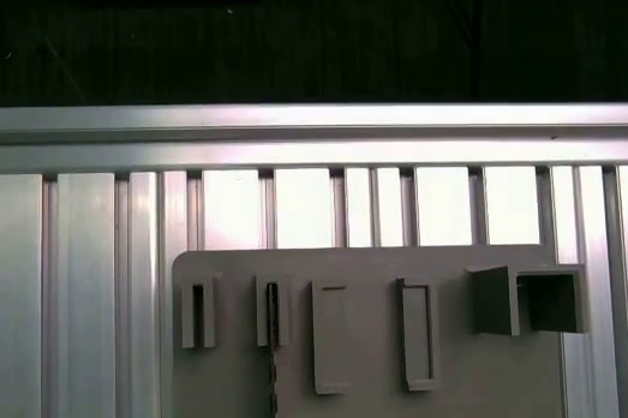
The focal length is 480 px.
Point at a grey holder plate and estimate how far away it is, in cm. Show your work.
Pixel: (392, 369)
Opposite edges: (175, 407), (561, 398)
Size in pixels = sqrt((561 - 175)^2 + (407 - 398)^2) = 386 px
Physical size ≈ 20.8 cm
Depth = focal length * physical size / size in pixels = 480 * 20.8 / 386 = 25.9 cm
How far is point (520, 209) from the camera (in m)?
0.269
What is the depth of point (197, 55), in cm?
110.0
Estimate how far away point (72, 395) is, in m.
0.252
